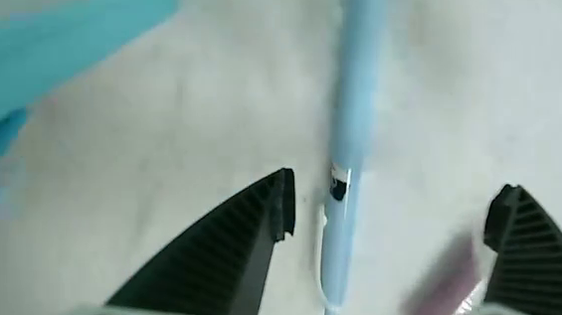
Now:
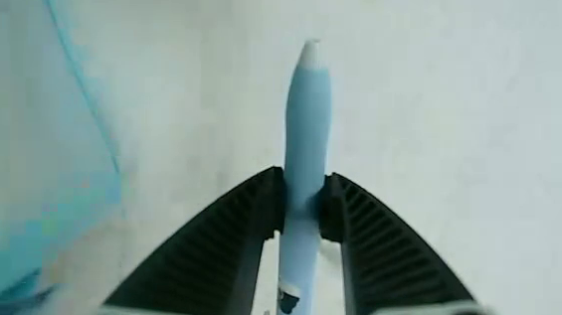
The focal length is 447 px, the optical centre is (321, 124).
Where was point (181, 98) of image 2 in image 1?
out of view
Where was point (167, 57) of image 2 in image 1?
out of view
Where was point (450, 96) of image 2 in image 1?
out of view
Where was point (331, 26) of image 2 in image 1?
out of view
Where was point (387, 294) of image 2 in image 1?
on the gripper
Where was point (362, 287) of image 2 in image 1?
on the gripper
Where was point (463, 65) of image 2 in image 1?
out of view
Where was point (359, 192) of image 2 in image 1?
on the gripper
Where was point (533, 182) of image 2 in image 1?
out of view
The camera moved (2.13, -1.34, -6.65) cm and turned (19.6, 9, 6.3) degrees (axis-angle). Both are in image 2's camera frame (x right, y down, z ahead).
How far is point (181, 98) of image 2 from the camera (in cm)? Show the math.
In image 1: out of view, so can't triangulate
Estimated depth ~ 20.4 cm
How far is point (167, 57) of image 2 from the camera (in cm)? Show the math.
In image 1: out of view, so can't triangulate
Estimated depth ~ 20.0 cm
